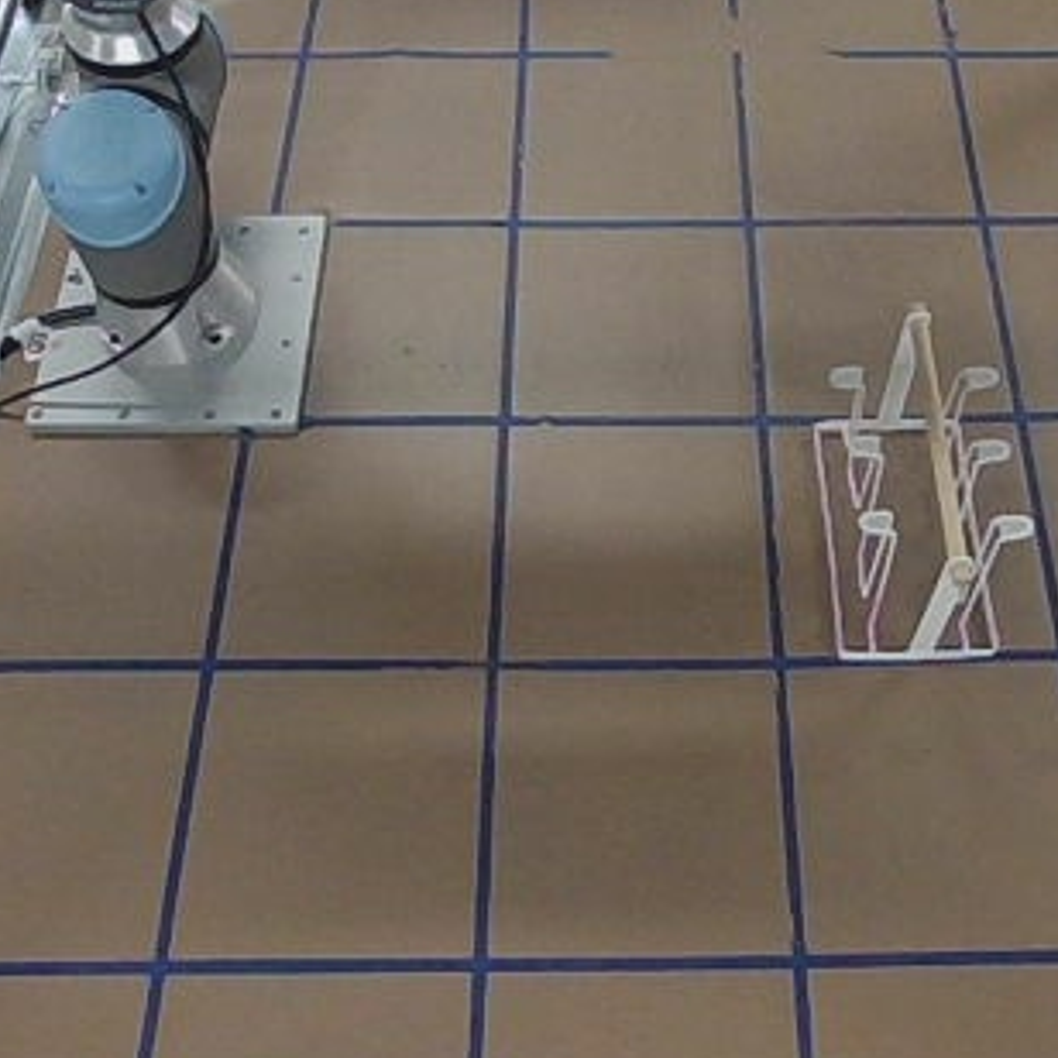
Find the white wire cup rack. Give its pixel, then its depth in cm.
(912, 547), 111.0 cm
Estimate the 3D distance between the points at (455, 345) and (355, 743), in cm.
40.2
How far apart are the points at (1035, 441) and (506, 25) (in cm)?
75.9
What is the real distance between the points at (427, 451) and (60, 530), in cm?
33.2
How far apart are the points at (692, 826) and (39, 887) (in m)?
0.508
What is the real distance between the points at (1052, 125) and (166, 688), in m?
1.056
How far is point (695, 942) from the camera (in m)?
0.954
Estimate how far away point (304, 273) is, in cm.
125.5
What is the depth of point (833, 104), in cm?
138.6
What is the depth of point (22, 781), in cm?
101.6
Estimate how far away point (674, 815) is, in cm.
99.9
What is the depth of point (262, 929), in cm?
95.9
